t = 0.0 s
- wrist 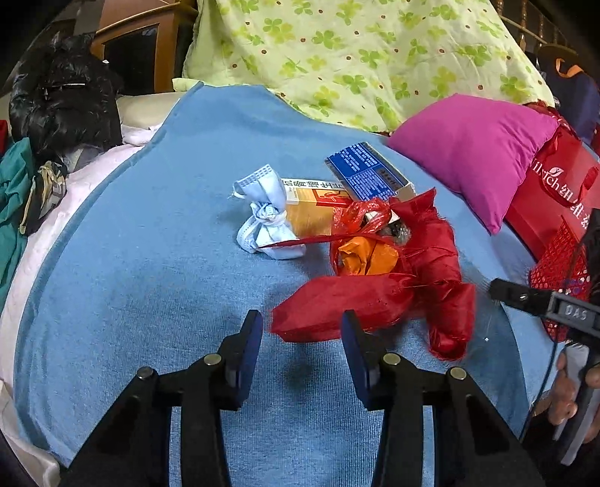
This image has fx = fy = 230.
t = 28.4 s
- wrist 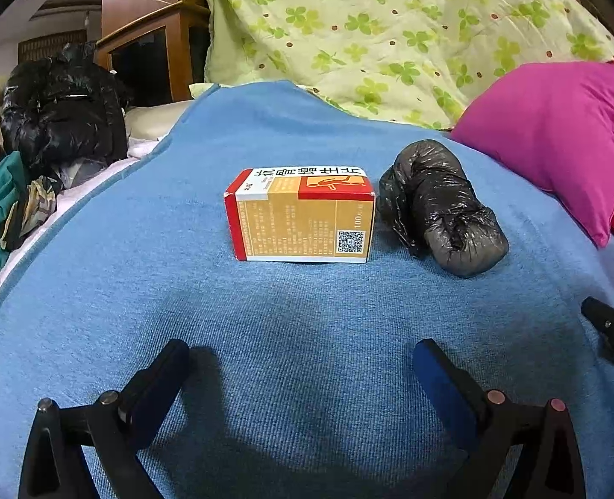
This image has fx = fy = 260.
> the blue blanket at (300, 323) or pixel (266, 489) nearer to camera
pixel (266, 489)
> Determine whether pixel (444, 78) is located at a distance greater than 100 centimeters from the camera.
no
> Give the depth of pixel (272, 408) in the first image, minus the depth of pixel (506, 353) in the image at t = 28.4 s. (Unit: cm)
2.6 centimeters
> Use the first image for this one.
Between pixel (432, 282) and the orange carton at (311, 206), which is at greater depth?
the orange carton at (311, 206)
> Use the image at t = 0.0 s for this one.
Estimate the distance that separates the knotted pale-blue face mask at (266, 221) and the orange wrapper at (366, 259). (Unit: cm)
around 8.4 centimeters
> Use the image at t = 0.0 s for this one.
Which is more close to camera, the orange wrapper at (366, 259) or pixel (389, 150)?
the orange wrapper at (366, 259)
